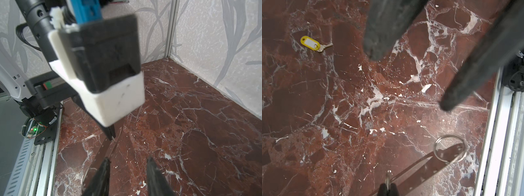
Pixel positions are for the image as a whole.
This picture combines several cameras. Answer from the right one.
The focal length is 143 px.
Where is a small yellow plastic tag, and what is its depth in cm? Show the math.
Pixel: (310, 41)
Edge pixels: (301, 38), (319, 48)
Size in pixels = sqrt((319 - 301)^2 + (48 - 38)^2) = 21 px
Physical size ≈ 5.0 cm
Depth = focal length * physical size / size in pixels = 143 * 5.0 / 21 = 34.0 cm
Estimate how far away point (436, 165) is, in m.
0.30
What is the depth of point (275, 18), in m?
0.34
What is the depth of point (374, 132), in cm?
31.1
